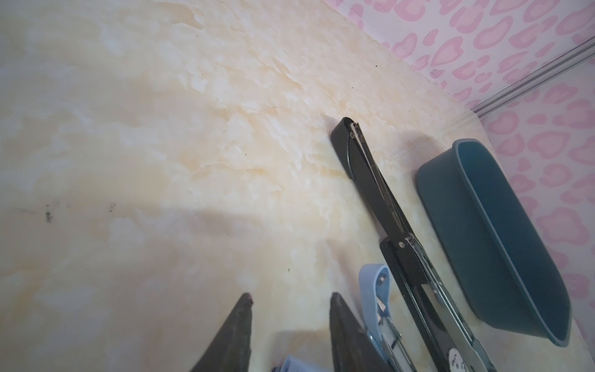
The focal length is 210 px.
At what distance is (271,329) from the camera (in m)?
0.147

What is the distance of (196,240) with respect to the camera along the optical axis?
14.4 centimetres

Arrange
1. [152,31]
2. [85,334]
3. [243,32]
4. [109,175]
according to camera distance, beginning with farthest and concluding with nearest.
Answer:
[243,32], [152,31], [109,175], [85,334]

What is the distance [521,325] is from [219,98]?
39.6 cm

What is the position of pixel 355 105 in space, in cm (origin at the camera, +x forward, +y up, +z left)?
(31.5, 11.4, -10.1)

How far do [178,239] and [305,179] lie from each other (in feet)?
0.405

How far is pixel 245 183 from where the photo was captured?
6.98 inches

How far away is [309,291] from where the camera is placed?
172mm

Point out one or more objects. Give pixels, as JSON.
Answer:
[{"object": "open stapler", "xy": [375, 290]}]

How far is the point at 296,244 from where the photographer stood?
18.1 cm

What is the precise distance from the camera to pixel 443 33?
0.493 m

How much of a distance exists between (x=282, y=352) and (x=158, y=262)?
0.331 feet

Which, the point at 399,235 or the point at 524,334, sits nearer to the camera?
the point at 399,235

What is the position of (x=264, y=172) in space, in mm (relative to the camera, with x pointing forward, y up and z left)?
(191, 11, 24)

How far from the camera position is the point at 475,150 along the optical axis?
0.347m

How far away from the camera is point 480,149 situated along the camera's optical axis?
1.122ft

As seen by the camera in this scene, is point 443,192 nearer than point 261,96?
No

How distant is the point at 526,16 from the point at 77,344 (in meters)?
0.856
